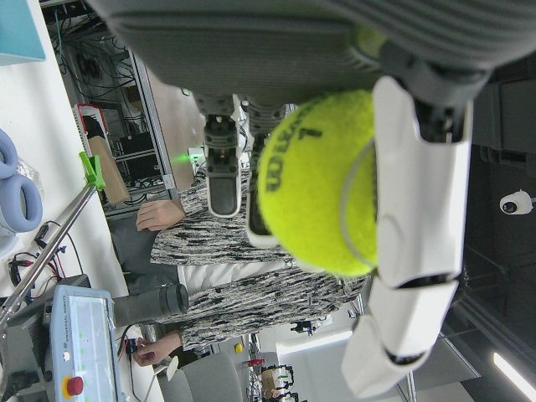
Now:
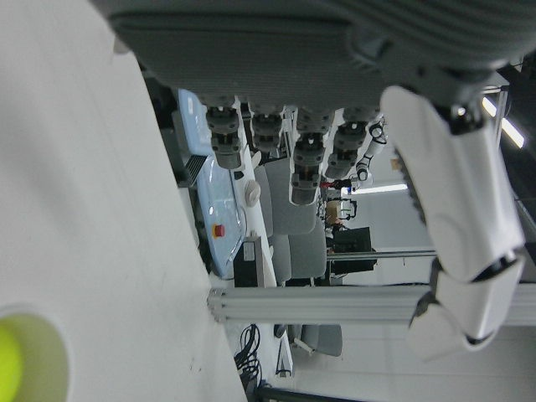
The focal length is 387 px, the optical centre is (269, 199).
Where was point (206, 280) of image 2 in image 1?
out of view
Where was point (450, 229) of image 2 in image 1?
moved
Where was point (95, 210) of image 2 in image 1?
out of view
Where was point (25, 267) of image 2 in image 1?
out of view
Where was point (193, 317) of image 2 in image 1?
out of view
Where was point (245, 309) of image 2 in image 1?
out of view
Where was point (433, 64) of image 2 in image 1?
on the gripper
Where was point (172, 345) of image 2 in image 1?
out of view
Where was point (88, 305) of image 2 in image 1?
out of view
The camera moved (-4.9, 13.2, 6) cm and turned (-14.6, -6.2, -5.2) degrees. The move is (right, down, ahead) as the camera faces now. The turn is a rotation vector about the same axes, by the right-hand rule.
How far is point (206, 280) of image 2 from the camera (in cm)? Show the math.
Match in image 1: out of view, so can't triangulate
Depth by eye ≈ 86.4 cm
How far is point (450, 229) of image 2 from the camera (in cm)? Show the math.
Match in image 1: it moved, so can't triangulate
Depth by eye ≈ 15.2 cm
